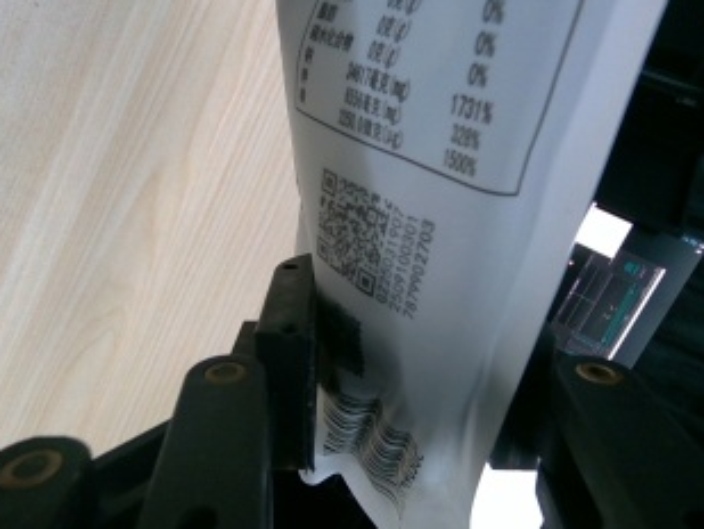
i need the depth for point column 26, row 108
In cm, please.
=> About 16.5 cm
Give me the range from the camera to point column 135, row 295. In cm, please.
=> About 26.0 cm
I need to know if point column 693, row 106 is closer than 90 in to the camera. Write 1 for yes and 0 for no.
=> 1
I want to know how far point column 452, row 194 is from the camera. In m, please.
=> About 0.068 m
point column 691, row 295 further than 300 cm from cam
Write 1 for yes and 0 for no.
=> 0
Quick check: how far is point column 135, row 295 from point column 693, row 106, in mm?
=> About 1497 mm
